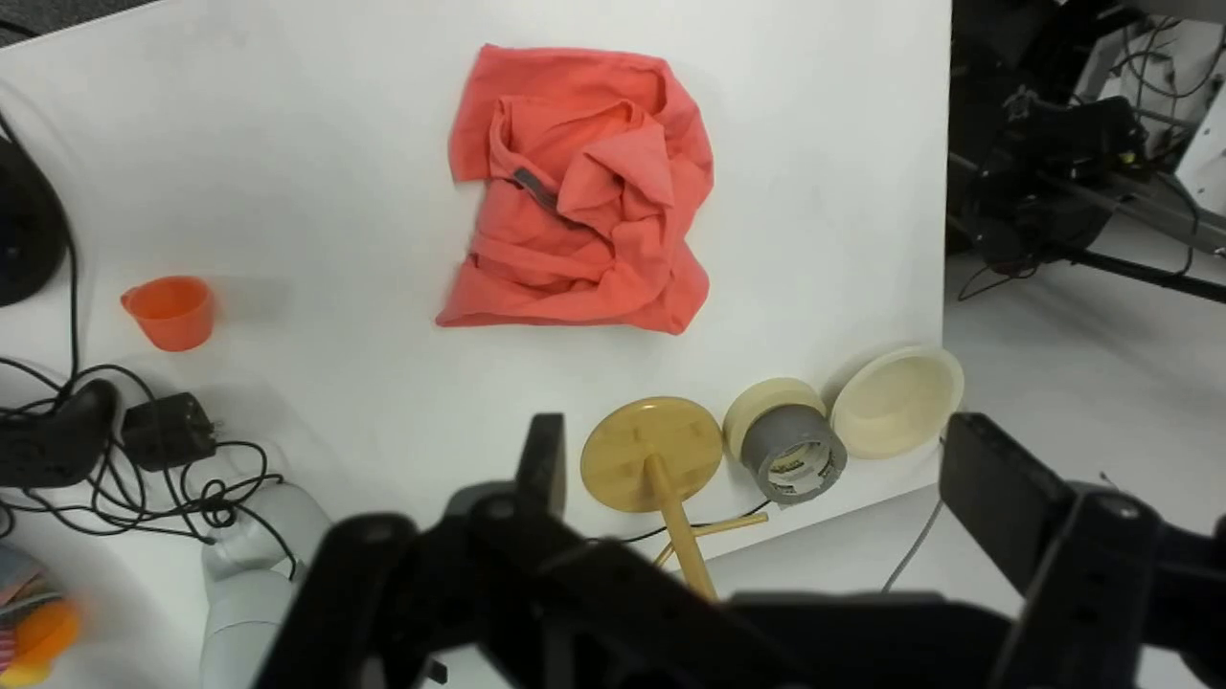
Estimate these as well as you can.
Which object is physically narrower, the cloth located at <580, 135> or the orange cup located at <172, 309>?
Answer:
The orange cup.
Relative to the photo, should the wooden stand located at <653, 451> be pushed down or up so it arrives at the cloth located at <580, 135>?
Answer:
Up.
In the frame, is the orange cup located at <172, 309> to the right or to the left of the cloth located at <580, 135>?
Answer:
Left.
For a robot that picked up the wooden stand located at <653, 451>, which way would it carry it to reach the orange cup located at <172, 309>, left or right in the frame?
Answer:
Left.
